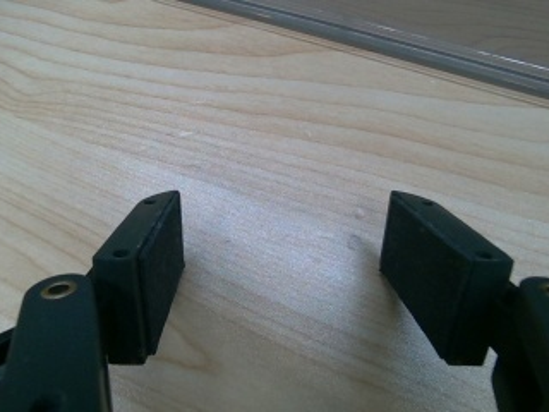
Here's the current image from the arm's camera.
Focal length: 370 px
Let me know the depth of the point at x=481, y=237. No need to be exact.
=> Roughly 7 centimetres.
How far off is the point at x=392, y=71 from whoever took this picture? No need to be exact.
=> Depth: 15 centimetres.
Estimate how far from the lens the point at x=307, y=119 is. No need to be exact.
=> It's about 14 centimetres away.
